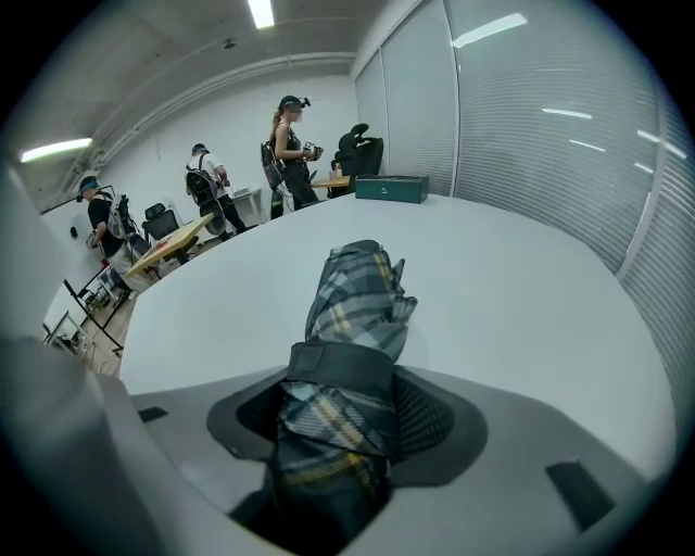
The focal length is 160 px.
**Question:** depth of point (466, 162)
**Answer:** Its depth is about 75.2 cm.

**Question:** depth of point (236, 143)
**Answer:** Its depth is about 181.6 cm.

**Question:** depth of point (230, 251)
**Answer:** Its depth is about 32.5 cm.

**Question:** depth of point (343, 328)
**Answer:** Its depth is about 9.2 cm.

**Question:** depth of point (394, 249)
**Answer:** Its depth is about 24.9 cm.

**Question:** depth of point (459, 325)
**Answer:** Its depth is about 13.1 cm.

